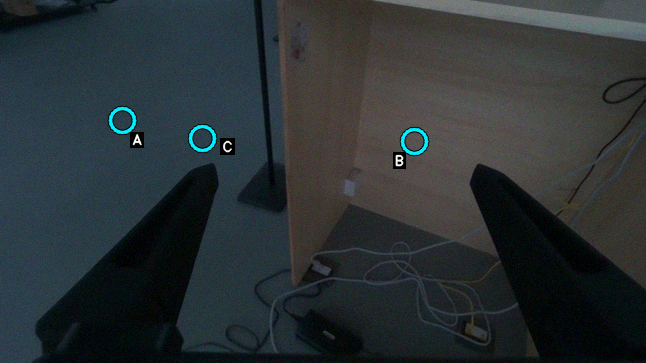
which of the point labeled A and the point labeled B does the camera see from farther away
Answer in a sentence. The more distant is the point labeled A.
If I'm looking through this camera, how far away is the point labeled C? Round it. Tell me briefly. About 1.8 m.
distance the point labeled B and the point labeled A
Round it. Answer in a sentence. I get 1.6 m.
